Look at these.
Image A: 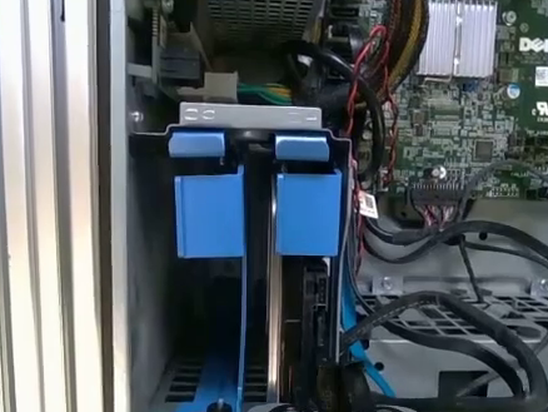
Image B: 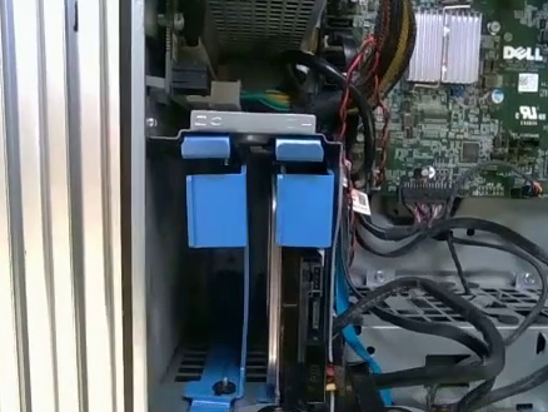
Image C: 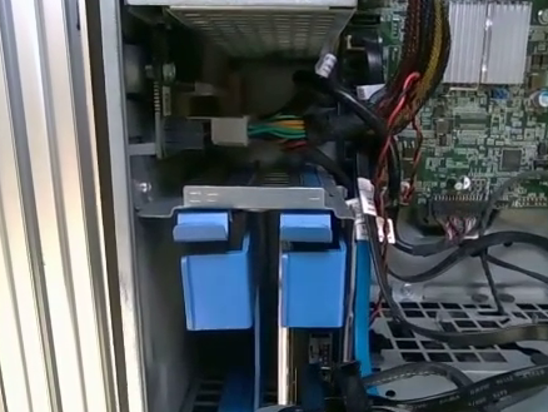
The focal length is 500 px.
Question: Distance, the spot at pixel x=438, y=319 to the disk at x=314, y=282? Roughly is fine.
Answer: Measured point to point, the spot at pixel x=438, y=319 and the disk at x=314, y=282 are 15 centimetres apart.

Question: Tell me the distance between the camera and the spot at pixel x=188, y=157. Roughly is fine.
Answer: The camera is separated from the spot at pixel x=188, y=157 by 19 centimetres.

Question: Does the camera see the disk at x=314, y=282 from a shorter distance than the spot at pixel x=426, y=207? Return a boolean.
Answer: true

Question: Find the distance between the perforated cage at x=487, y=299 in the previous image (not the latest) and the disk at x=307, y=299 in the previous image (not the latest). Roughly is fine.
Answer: From the perforated cage at x=487, y=299 in the previous image (not the latest) to the disk at x=307, y=299 in the previous image (not the latest) it is 16 centimetres.

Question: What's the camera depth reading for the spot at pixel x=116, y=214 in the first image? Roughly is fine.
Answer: The distance from the camera to the spot at pixel x=116, y=214 in the first image is 14 centimetres.

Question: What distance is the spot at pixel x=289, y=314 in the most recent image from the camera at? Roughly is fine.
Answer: The spot at pixel x=289, y=314 in the most recent image lies at roughly 16 centimetres from the camera.

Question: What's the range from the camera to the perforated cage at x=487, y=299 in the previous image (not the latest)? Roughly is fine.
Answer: The z-distance from the camera to the perforated cage at x=487, y=299 in the previous image (not the latest) is 29 centimetres.

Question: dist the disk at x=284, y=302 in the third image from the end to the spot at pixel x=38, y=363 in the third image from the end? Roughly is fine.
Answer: The segment joining the disk at x=284, y=302 in the third image from the end and the spot at pixel x=38, y=363 in the third image from the end has a length of 22 centimetres.

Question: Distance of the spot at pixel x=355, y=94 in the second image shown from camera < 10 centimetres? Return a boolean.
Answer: false

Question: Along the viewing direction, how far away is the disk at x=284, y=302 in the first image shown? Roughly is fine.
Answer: The scene depth at the disk at x=284, y=302 in the first image shown is 17 centimetres.

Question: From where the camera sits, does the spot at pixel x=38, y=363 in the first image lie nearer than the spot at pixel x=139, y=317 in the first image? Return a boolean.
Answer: false

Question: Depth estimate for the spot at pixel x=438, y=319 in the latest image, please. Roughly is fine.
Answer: Along the camera's viewing axis, the spot at pixel x=438, y=319 in the latest image is 28 centimetres out.

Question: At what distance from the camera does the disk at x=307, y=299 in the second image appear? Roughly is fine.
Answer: In camera coordinates, the disk at x=307, y=299 in the second image has a depth of 19 centimetres.

